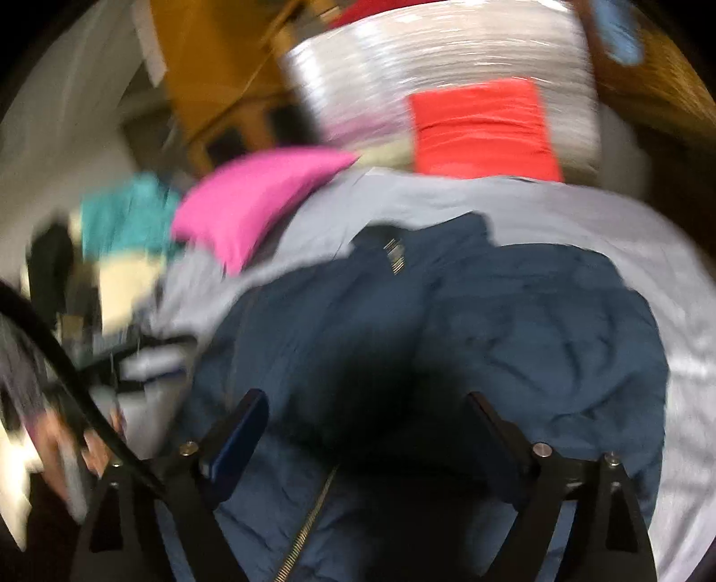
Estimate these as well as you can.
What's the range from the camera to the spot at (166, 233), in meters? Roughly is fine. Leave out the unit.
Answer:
0.61
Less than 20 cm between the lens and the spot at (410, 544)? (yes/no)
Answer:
Yes.
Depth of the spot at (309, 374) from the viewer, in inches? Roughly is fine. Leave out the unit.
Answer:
9
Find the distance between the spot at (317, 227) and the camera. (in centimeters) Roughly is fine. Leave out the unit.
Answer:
52
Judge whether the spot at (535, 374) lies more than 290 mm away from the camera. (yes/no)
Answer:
No.
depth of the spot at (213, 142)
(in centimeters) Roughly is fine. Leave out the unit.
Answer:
78
